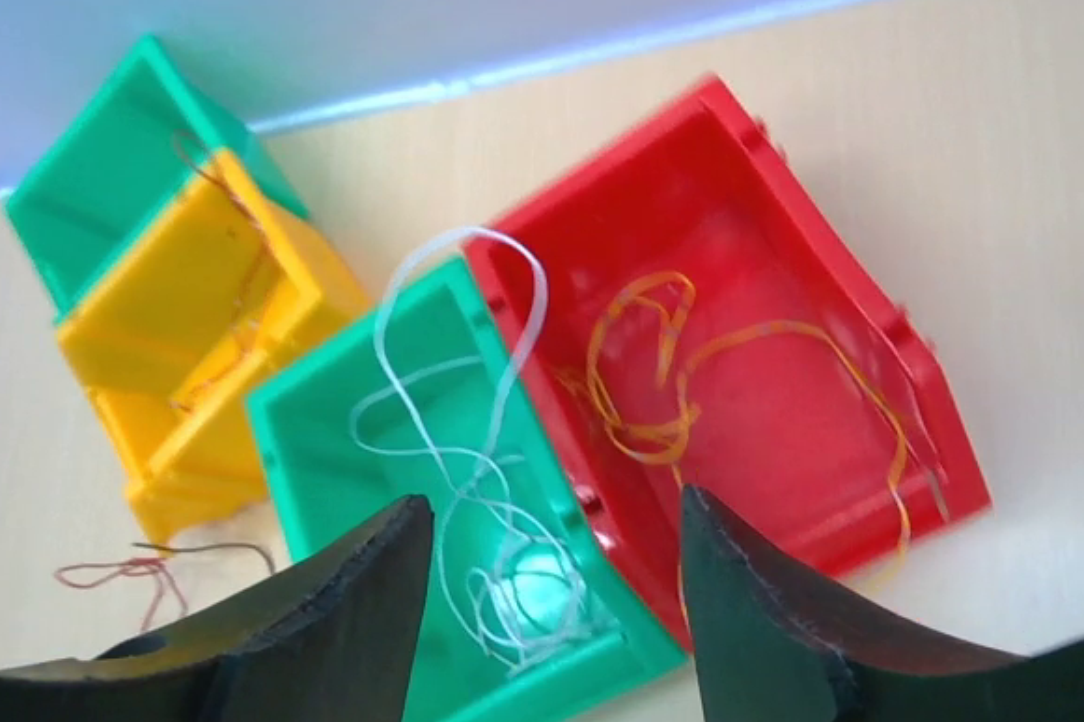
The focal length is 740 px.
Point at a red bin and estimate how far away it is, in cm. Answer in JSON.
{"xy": [694, 198], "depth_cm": 31.3}
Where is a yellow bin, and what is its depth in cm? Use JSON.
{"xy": [230, 286], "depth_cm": 42.0}
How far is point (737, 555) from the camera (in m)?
0.105
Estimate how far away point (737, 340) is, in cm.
32.3
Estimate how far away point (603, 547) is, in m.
0.248
